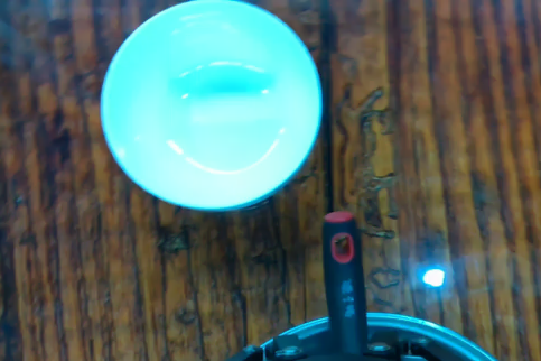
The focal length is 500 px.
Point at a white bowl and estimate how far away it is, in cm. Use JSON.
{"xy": [213, 85], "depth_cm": 42.6}
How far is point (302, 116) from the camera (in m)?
0.392
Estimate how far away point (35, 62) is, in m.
0.432
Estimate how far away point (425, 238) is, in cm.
44.2
